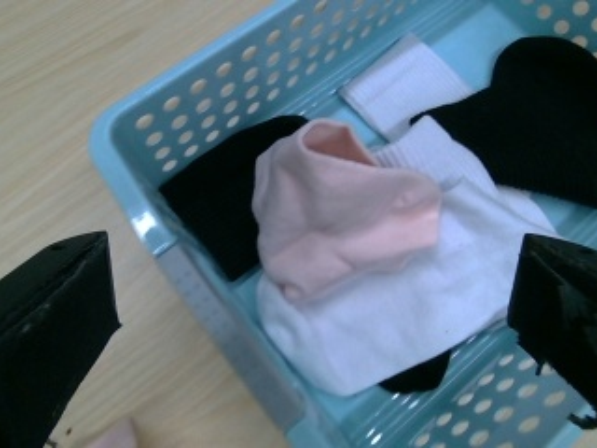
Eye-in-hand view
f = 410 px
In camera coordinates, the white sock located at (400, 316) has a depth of 22 centimetres.
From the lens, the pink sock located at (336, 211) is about 19 centimetres away.
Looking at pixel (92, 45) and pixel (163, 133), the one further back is pixel (92, 45).
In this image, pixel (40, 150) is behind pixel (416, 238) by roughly 4 centimetres.
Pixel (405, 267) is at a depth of 22 centimetres.
